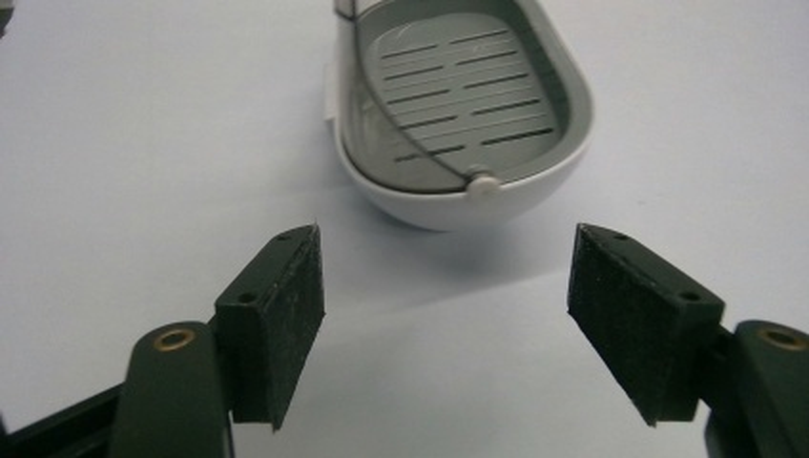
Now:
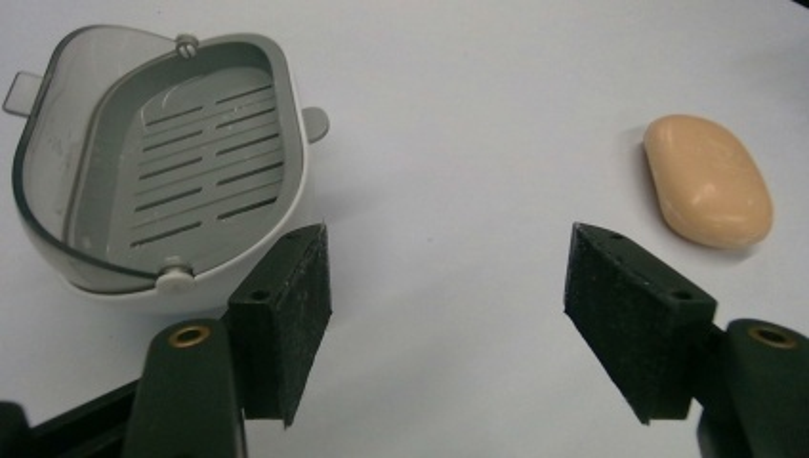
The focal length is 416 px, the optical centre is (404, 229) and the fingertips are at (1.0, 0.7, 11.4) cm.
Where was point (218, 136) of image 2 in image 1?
[461, 72]
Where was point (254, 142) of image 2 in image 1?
[503, 79]
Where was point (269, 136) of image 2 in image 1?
[520, 75]
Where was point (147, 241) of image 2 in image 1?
[412, 157]
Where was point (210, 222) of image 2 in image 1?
[474, 146]
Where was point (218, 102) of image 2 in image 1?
[452, 42]
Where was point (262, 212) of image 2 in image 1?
[532, 143]
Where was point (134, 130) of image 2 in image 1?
[371, 61]
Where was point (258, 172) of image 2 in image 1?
[514, 107]
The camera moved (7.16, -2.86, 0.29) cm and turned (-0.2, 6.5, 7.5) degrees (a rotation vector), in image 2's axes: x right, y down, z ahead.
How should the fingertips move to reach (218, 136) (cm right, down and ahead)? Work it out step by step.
In image 1: (461, 72)
Lens distortion: small
Without the rotation = (461, 72) rotated by (0.2, -6.5, -7.5) degrees = (393, 68)
Parallax in x = 393 - 218 = 175 px
Pixels from centre = 393 - 404 = -11 px
Depth = (focal length * move right - pixels from centre * move ahead) / parallax = (416 * 7.16 - (-11) * 0.29) / 175 = (2978.56 - (-3.19)) / 175 = 2981.75 / 175 = 17.0 cm
Right of the camera = (x - centre x) * depth / focal length = (218 - 404) * 17.0 / 416 = -7.6 cm
Down from the camera = (y - centre y) * depth / focal length = (136 - 229) * 17.0 / 416 = -3.8 cm
Offset = (right, down, depth) - fingertips = (-7.6, -3.8, 17.0) - (1.0, 0.7, 11.4) = (-8.6, -4.5, 5.6) cm
Between the fingers? no
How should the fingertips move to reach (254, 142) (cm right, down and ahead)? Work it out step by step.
In image 1: (503, 79)
Lens distortion: small
Without the rotation = (503, 79) rotated by (0.2, -6.5, -7.5) degrees = (434, 72)
Parallax in x = 434 - 254 = 180 px
Pixels from centre = 434 - 404 = 30 px
Depth = (focal length * move right - pixels from centre * move ahead) / parallax = (416 * 7.16 - 30 * 0.29) / 180 = (2978.56 - 8.7) / 180 = 2969.86 / 180 = 16.5 cm
Right of the camera = (x - centre x) * depth / focal length = (254 - 404) * 16.5 / 416 = -5.9 cm
Down from the camera = (y - centre y) * depth / focal length = (142 - 229) * 16.5 / 416 = -3.5 cm
Offset = (right, down, depth) - fingertips = (-5.9, -3.5, 16.5) - (1.0, 0.7, 11.4) = (-6.9, -4.2, 5.1) cm
Between the fingers? no
